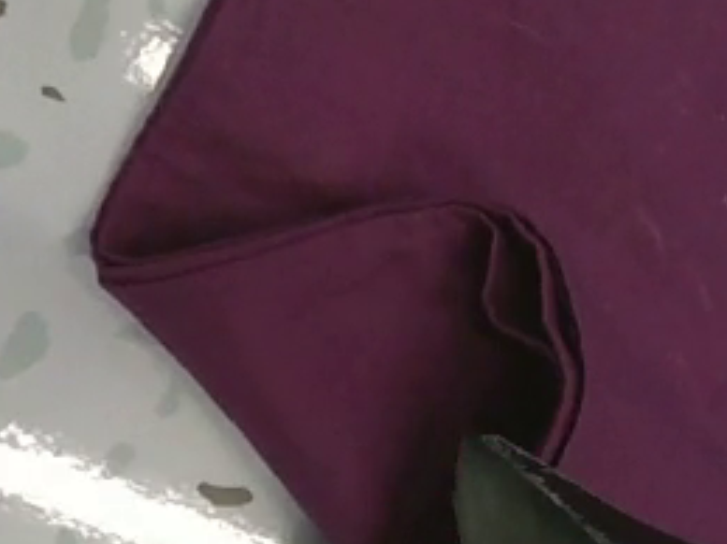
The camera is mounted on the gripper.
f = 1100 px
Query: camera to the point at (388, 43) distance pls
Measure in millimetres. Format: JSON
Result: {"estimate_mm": 261}
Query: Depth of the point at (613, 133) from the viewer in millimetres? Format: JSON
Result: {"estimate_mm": 284}
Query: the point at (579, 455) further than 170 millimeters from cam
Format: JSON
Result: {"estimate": true}
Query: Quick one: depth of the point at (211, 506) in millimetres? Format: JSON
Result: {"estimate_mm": 267}
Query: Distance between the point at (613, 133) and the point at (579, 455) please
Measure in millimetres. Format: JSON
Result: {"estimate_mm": 84}
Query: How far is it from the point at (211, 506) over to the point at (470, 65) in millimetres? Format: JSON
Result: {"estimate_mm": 124}
